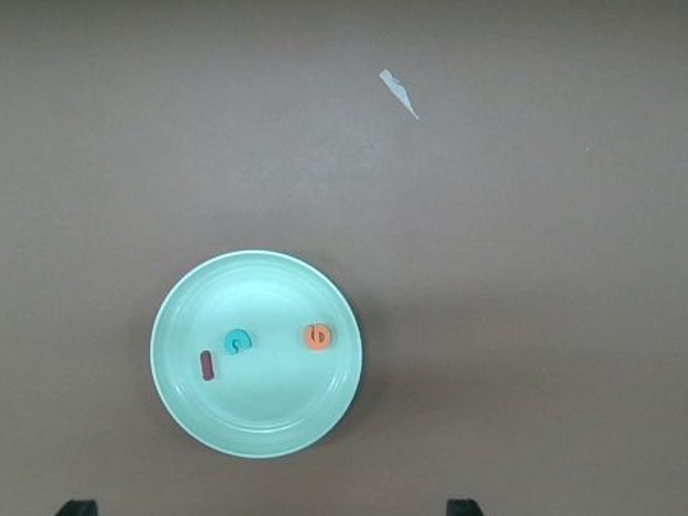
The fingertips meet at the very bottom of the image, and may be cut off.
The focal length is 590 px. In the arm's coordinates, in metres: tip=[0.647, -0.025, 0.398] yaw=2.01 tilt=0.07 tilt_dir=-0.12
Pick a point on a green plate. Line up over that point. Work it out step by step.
Green plate: pixel (260, 413)
Spot straight below the gripper: (315, 295)
Offset right in the image ≈ -0.056 m
Offset up in the image ≈ -0.116 m
Image right, in the arm's axes = (cos(yaw), sin(yaw)) = (cos(2.01), sin(2.01)) = (-0.425, 0.905)
Image up, in the arm's axes = (-sin(yaw), cos(yaw)) = (-0.905, -0.425)
Move = offset right × image right + offset up × image up = -0.056 × (-0.425, 0.905) + (-0.116) × (-0.905, -0.425) = (0.129, -0.001) m
Target = tip + move = (0.647, -0.025) + (0.129, -0.001) = (0.776, -0.026) m
Distance to move = √(0.129² + (-0.001)²) = 0.129 m
Lined up before the move (within 0.02 m)? 0.129 ≥ 0.02, so no
